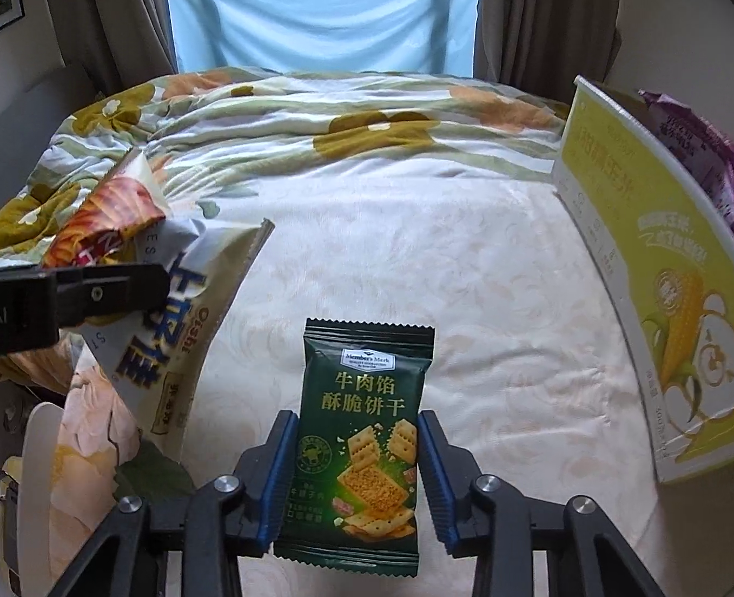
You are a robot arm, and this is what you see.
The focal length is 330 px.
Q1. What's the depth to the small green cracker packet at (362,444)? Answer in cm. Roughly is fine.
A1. About 10 centimetres.

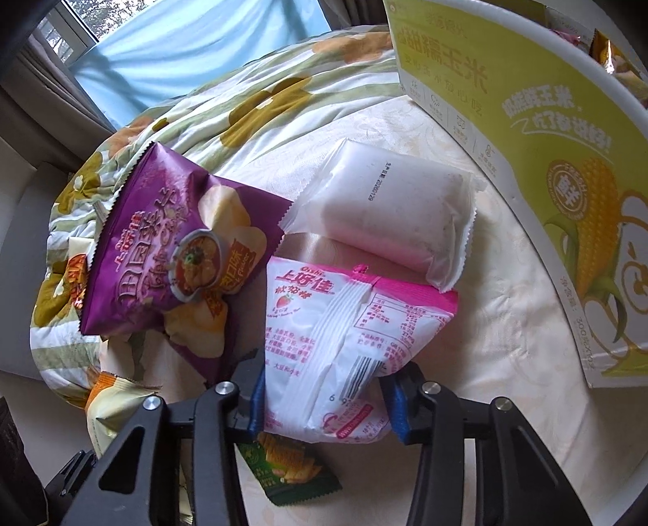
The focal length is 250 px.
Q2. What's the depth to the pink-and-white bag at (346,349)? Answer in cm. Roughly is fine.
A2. About 8 centimetres.

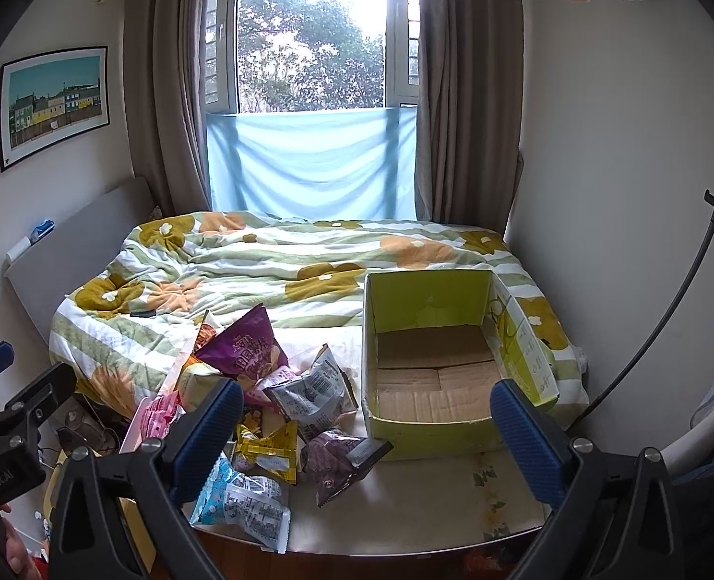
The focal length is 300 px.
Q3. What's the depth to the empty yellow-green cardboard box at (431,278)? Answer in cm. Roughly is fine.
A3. About 54 centimetres.

